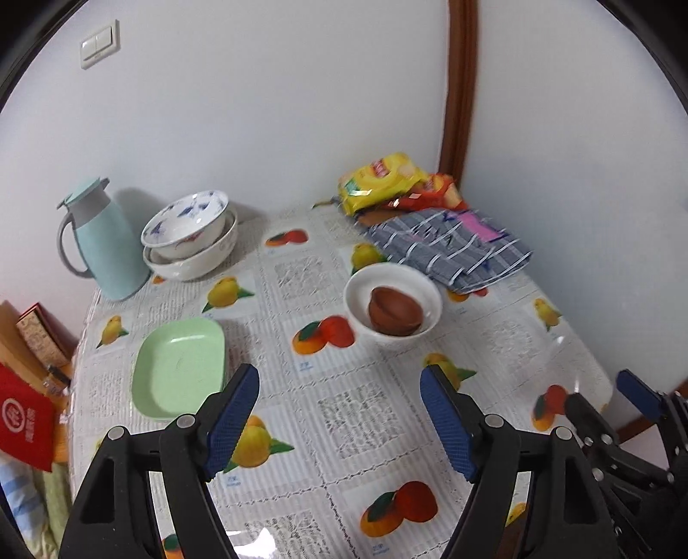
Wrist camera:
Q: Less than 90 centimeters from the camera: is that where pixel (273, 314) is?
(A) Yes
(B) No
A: (A)
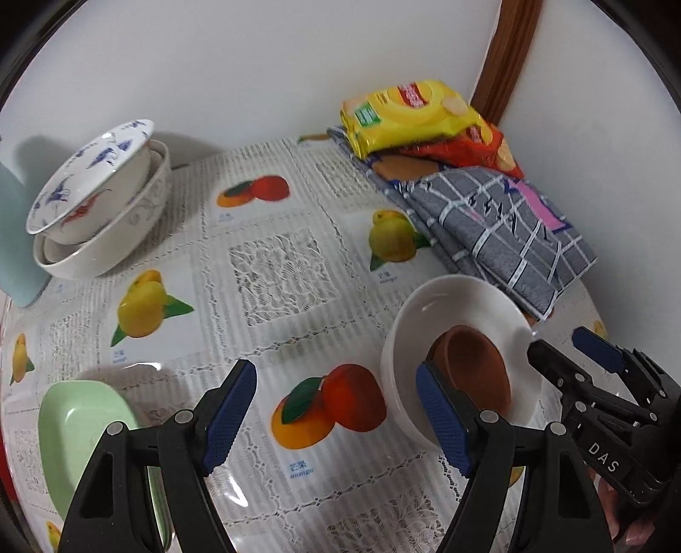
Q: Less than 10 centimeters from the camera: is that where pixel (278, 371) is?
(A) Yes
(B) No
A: (B)
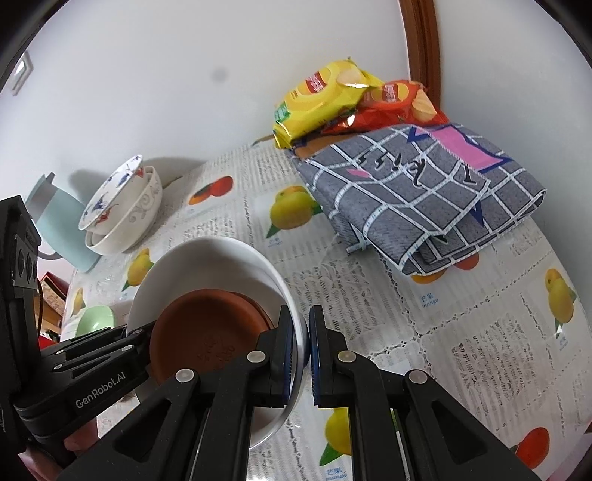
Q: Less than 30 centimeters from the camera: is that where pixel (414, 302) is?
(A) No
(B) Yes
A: (B)
